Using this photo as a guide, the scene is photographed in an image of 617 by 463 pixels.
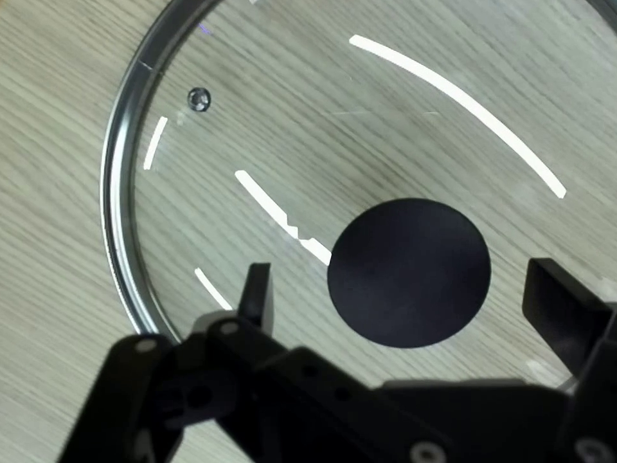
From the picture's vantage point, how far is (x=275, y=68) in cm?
21.4

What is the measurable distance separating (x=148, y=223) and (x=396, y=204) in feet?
0.45

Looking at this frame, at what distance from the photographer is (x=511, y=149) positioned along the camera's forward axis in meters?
0.22

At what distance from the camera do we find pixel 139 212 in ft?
0.78

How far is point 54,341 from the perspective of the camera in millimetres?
264

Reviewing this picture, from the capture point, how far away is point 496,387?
0.321 ft

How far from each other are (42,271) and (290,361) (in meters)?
0.21

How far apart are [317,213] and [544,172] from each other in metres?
0.11

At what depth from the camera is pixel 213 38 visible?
21.2 centimetres

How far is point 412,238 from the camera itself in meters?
0.16

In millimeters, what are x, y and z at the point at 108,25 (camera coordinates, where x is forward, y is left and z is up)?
(214, 90, 93)

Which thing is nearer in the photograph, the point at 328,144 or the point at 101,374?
the point at 101,374

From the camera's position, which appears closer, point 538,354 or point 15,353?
point 538,354

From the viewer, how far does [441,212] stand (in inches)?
6.19

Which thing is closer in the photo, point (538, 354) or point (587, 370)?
point (587, 370)

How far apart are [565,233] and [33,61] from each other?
0.868ft

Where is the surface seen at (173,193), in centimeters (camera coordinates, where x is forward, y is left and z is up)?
(23.4, 6.7, 1.9)

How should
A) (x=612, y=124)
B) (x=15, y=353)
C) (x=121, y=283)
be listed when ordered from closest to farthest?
1. (x=612, y=124)
2. (x=121, y=283)
3. (x=15, y=353)

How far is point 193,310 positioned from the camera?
0.25 meters

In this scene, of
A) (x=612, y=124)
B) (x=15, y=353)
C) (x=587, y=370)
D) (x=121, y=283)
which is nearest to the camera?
(x=587, y=370)

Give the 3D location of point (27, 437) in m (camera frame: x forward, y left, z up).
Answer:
(0.286, 0.170, -0.125)

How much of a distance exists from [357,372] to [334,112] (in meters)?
0.14

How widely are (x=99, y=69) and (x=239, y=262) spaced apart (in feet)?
0.37
